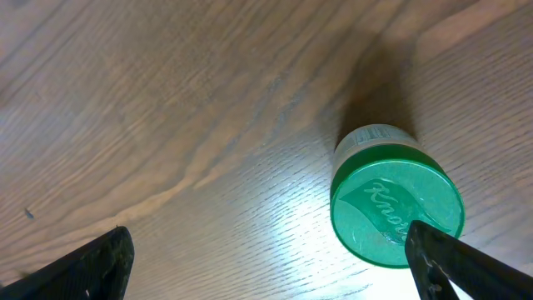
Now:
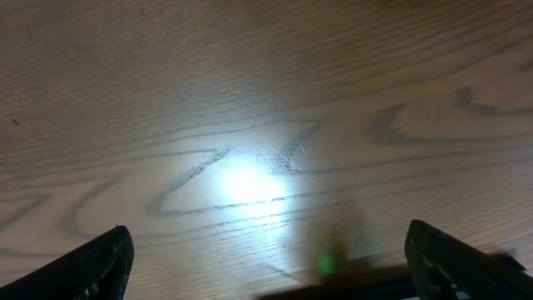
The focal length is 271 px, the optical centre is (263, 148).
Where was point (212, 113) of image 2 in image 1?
out of view
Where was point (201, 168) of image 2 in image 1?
out of view
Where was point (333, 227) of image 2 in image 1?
out of view
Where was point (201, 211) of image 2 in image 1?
out of view
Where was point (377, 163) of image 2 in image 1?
out of view
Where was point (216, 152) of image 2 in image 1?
out of view
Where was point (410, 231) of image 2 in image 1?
on the gripper
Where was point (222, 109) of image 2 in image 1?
out of view
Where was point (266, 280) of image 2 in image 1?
out of view
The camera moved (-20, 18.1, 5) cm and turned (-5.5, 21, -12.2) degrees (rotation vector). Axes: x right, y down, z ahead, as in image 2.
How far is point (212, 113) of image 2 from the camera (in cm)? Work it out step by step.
In image 1: out of view, so can't triangulate
Depth by eye ≈ 24.1 cm
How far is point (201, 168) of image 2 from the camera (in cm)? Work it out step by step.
In image 1: out of view, so can't triangulate
Depth by eye ≈ 26.0 cm
